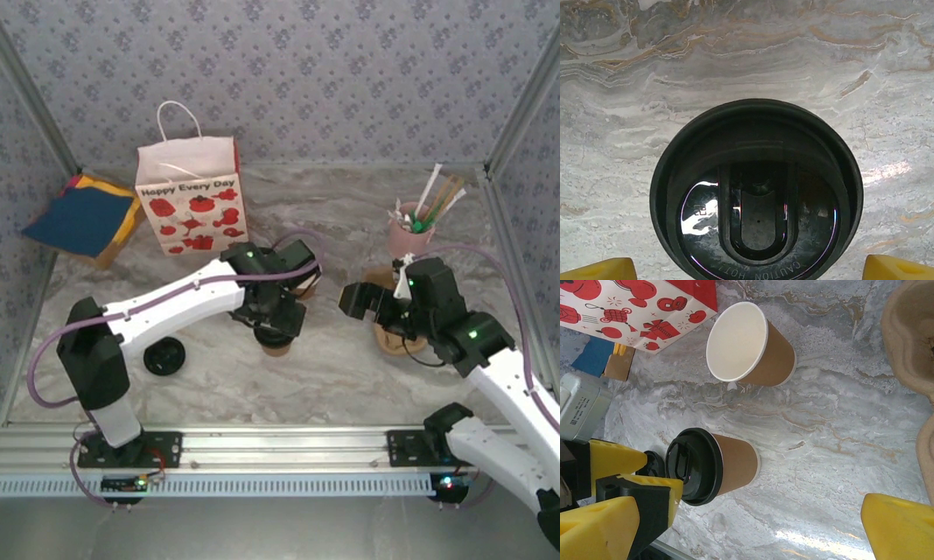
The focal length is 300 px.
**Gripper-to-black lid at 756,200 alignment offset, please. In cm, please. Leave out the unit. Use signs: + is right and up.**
0.3, 1.3

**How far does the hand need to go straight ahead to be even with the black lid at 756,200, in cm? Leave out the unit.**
2.3

